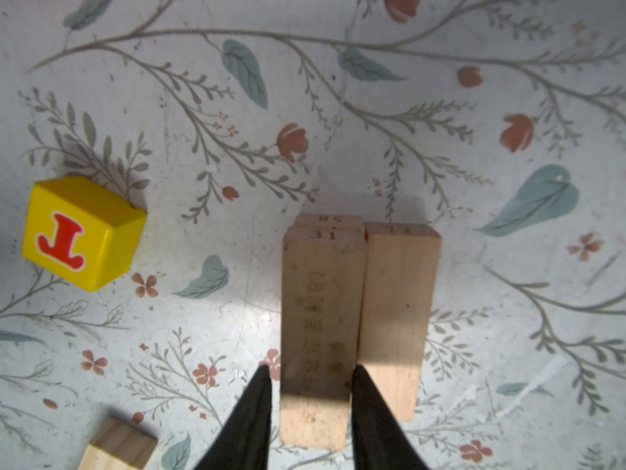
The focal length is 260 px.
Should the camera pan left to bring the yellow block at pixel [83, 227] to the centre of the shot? Yes.
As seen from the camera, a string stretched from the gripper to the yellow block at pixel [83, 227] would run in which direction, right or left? Left.
